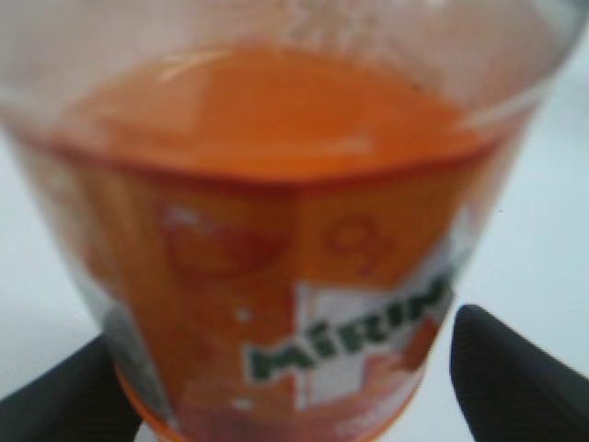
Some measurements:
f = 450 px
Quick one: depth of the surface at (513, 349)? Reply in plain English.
From where the picture was taken, the surface at (513, 349) is about 9.3 cm away.
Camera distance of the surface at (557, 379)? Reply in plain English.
The distance from the camera to the surface at (557, 379) is 8.3 cm.
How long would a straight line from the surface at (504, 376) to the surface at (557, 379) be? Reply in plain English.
The distance from the surface at (504, 376) to the surface at (557, 379) is 1.1 cm.
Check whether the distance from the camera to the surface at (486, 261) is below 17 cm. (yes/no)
No.
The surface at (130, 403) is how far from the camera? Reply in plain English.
From the viewpoint of this photo, the surface at (130, 403) is 10.1 cm away.
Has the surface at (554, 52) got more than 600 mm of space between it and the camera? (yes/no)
No.
